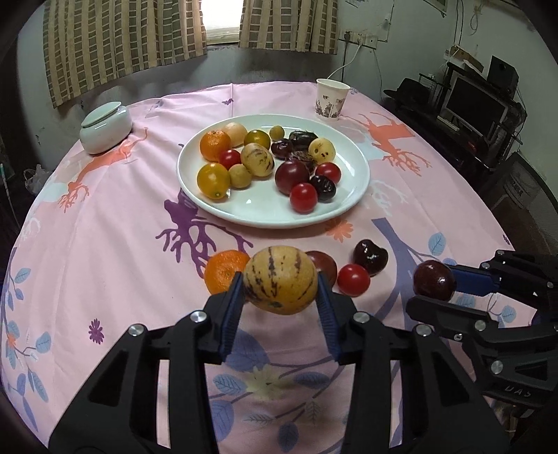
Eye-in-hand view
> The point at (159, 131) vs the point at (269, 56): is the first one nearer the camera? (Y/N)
Y
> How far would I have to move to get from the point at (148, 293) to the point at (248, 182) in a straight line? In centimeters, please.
16.7 cm
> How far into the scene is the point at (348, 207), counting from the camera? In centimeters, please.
20.8 cm
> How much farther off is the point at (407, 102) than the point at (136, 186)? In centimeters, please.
63.4 cm
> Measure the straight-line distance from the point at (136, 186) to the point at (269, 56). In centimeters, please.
97.6 cm
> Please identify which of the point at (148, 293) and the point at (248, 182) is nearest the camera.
the point at (148, 293)
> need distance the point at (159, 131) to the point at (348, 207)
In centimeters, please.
38.6 cm
